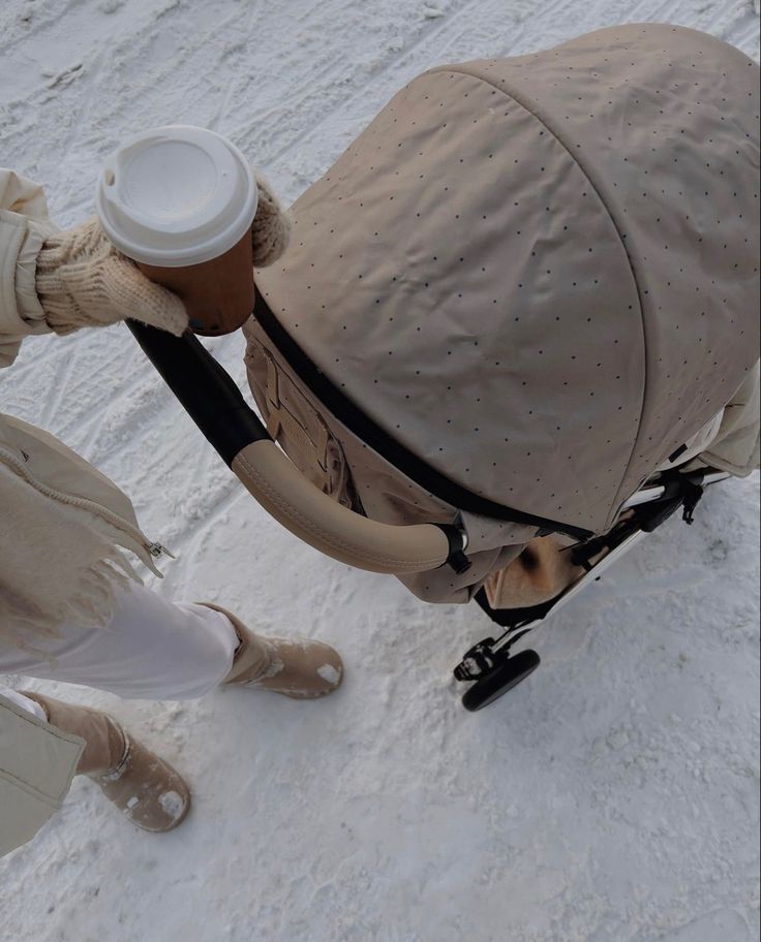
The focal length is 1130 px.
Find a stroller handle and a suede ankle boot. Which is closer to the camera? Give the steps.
Stroller handle: pixel (282, 475), depth: about 79.7 cm
Suede ankle boot: pixel (122, 767), depth: about 126.4 cm
Comparison: 79.7 < 126.4
Closer to the camera: stroller handle
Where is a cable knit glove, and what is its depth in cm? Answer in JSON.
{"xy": [99, 285], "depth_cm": 73.5}
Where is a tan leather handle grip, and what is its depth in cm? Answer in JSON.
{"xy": [334, 519], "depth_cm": 80.5}
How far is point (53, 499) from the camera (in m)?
0.86
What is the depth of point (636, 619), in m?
1.49
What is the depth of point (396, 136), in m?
0.96
